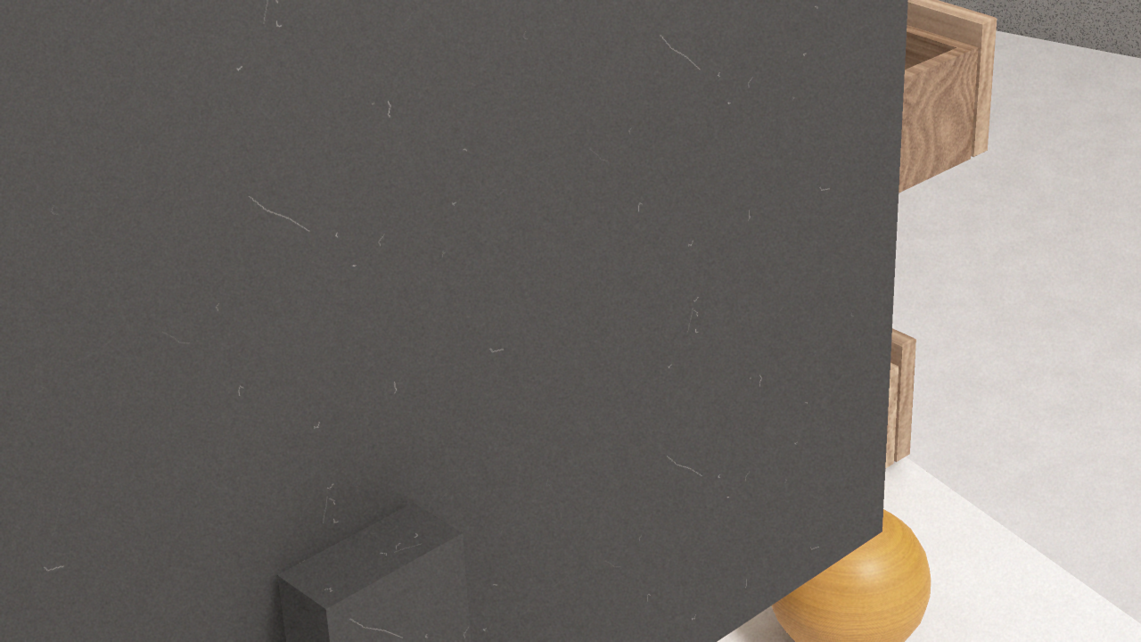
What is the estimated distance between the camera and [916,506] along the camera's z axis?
1127 mm

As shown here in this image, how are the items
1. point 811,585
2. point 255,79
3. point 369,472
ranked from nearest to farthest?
point 255,79 < point 369,472 < point 811,585

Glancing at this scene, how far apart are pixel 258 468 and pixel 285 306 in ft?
0.17

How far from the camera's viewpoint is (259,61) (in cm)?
55.1

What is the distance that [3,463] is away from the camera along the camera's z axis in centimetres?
53.6

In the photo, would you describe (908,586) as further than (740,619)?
Yes

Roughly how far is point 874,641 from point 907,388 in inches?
7.98

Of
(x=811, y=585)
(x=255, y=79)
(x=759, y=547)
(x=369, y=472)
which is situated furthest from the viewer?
(x=811, y=585)

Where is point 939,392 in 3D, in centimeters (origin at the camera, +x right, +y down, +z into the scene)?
(52.1, 10.1, 279.9)

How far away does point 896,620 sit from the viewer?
974mm

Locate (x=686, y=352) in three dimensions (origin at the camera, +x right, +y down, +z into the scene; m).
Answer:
(0.043, 0.012, 0.731)

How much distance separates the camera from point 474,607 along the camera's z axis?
696 millimetres

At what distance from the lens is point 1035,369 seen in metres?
2.85

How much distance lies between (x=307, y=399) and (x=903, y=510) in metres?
0.59

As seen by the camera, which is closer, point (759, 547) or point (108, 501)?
point (108, 501)

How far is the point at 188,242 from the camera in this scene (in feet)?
1.82

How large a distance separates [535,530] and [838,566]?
30.5 centimetres

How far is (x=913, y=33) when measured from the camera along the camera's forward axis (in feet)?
3.58

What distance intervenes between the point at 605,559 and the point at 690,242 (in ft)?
0.41

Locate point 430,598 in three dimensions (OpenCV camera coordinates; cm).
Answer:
(-4.5, 8.9, 63.7)

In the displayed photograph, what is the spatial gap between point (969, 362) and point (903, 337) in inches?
70.44

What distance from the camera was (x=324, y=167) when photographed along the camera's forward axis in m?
0.58

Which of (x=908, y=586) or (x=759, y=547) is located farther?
(x=908, y=586)
